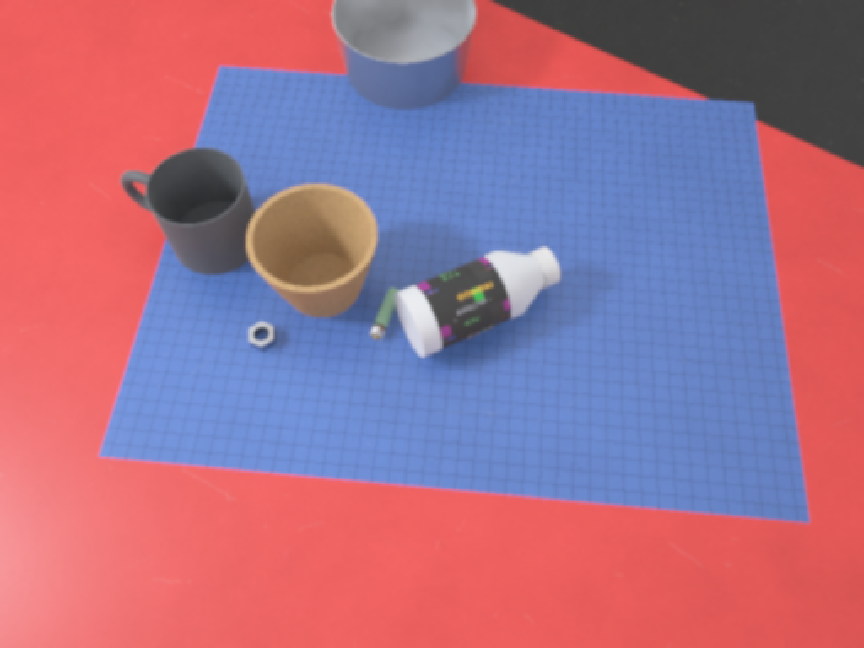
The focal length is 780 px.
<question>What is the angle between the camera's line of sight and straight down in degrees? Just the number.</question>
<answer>28</answer>
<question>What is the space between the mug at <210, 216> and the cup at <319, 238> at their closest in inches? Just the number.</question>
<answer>0.7</answer>
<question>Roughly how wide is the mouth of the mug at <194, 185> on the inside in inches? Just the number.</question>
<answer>2.9</answer>
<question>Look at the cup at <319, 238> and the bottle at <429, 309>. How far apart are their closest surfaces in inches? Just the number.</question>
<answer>1.0</answer>
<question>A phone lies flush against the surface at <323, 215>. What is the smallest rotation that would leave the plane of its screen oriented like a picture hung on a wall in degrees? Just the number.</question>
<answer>14</answer>
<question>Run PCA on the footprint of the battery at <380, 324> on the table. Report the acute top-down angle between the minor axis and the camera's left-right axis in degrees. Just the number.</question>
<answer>19</answer>
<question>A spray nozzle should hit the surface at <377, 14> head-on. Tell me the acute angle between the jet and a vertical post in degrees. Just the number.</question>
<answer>83</answer>
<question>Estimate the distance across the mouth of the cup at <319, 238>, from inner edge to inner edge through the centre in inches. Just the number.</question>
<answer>3.5</answer>
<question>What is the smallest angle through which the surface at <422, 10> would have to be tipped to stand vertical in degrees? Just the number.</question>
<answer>7</answer>
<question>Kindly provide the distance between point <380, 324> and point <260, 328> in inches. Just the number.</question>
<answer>3.7</answer>
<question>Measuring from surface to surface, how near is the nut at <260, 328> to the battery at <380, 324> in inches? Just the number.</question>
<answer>2.9</answer>
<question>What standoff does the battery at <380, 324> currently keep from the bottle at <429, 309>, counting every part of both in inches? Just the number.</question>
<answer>0.3</answer>
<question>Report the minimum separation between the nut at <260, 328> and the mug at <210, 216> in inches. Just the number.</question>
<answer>2.4</answer>
